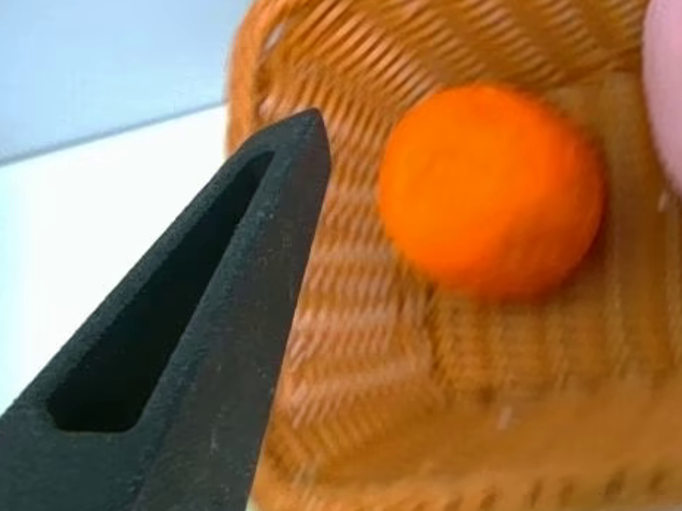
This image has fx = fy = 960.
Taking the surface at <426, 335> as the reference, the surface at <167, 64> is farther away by 6.6 cm.
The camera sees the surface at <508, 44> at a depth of 36.4 cm.
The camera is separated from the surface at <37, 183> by 54.4 cm.
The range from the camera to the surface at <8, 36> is 42.3 cm.
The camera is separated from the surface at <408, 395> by 36.7 cm.
